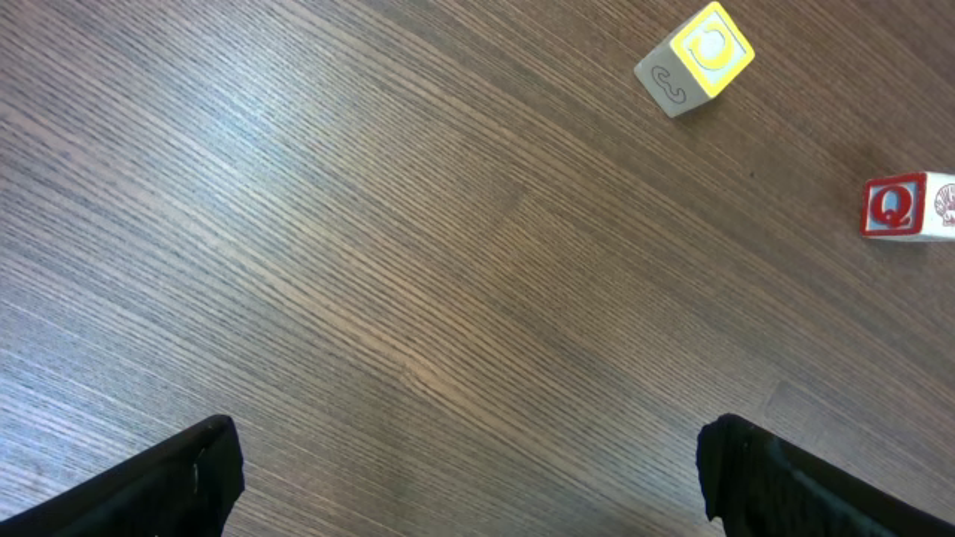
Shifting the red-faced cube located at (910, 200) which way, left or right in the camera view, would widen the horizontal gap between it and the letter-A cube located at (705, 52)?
right
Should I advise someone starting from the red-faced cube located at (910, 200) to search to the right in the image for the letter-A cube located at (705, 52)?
no
